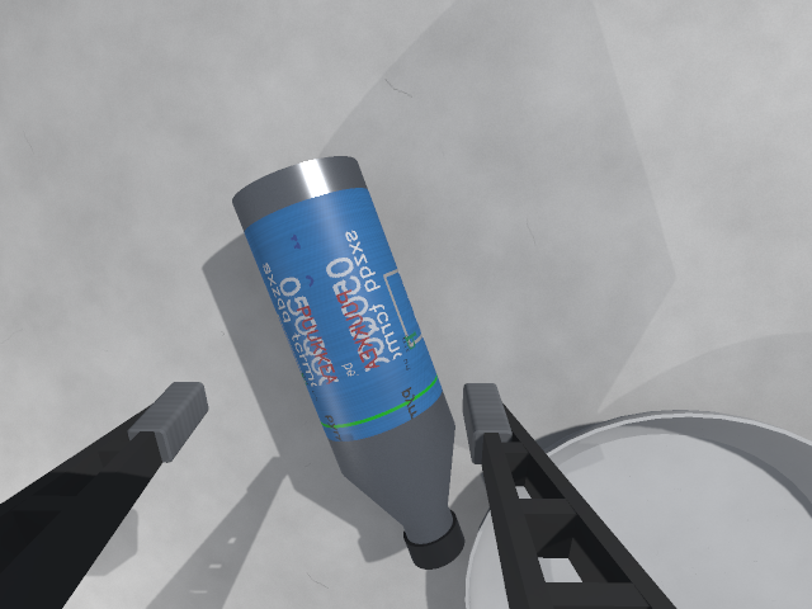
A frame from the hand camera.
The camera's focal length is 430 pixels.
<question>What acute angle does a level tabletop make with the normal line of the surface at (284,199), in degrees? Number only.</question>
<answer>85</answer>
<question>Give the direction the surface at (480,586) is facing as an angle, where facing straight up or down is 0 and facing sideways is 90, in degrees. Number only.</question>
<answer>46</answer>
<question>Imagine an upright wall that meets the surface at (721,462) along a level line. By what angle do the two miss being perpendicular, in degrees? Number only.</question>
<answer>0</answer>
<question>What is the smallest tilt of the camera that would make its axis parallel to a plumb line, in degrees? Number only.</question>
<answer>12</answer>
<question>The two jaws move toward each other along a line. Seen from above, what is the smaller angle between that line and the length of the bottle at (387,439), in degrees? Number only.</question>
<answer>69</answer>
